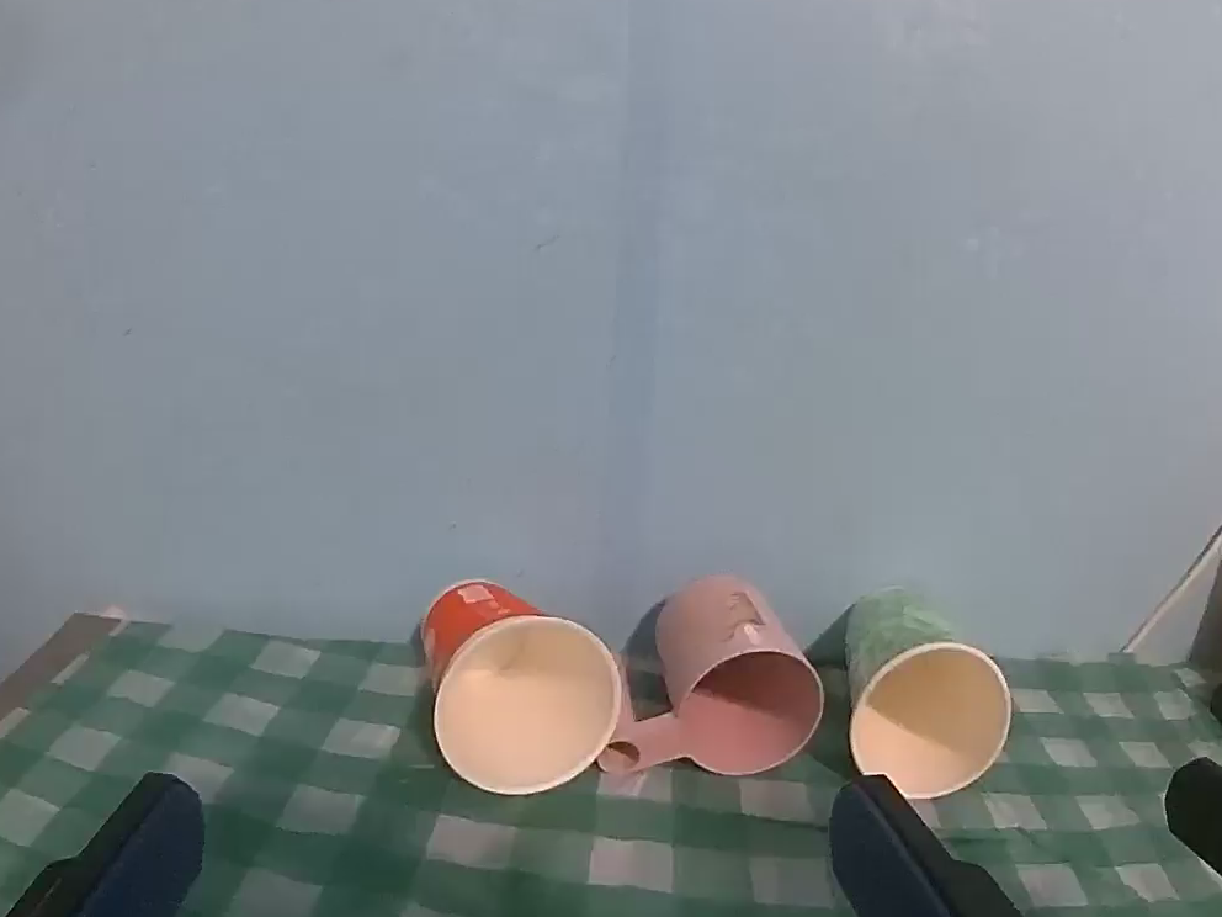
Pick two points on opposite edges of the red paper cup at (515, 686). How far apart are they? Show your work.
True span: about 8.6 cm
Endpoints: (468, 783), (550, 615)
Span in the image = sqrt((550 - 468)^2 + (783 - 615)^2) = 187 px
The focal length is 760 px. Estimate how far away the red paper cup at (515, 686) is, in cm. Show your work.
Distance from the camera = focal length * true span / span in the image = 760 * 8.6 / 187 = 35.0 cm
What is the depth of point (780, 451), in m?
0.41
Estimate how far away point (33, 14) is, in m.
0.31
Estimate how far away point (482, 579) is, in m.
0.45
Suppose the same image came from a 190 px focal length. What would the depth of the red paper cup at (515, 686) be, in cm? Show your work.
Distance from the camera = focal length * true span / span in the image = 190 * 8.6 / 187 = 8.7 cm
